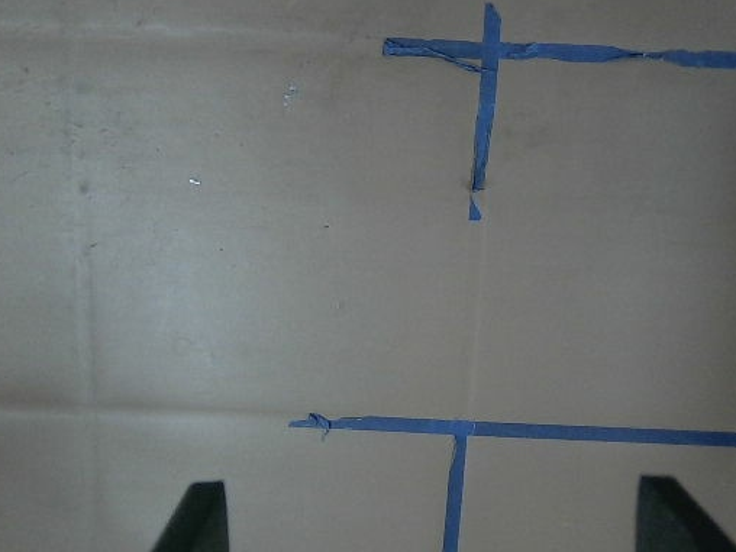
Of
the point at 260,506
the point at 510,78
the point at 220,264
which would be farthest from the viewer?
the point at 260,506

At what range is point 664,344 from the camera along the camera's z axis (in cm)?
43.4

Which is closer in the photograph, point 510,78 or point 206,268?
point 510,78

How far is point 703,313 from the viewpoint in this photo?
0.43 m

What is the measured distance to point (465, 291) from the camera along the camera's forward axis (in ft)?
1.41

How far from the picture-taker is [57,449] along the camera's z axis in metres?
0.46

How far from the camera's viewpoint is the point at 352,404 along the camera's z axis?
0.45m

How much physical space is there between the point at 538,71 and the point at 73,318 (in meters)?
0.33

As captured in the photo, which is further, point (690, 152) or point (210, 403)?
point (210, 403)

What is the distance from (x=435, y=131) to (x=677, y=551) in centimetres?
31.3

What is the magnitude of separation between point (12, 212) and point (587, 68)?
1.194ft

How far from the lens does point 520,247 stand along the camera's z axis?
42.1cm

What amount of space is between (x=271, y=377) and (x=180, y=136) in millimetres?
164

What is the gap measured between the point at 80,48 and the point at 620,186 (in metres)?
0.34

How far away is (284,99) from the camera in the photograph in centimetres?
40.4

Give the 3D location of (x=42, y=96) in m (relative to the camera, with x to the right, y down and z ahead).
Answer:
(-0.197, -0.109, 0.406)

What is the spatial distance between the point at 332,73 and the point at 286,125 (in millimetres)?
42

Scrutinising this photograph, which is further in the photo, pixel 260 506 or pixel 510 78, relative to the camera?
pixel 260 506

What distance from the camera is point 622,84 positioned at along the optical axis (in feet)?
1.30

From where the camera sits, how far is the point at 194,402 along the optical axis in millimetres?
451

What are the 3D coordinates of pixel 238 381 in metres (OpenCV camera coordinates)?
(-0.085, 0.069, 0.447)

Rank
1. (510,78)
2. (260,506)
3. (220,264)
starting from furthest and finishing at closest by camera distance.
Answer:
1. (260,506)
2. (220,264)
3. (510,78)

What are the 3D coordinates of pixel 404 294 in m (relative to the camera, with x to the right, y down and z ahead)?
(0.024, 0.012, 0.431)
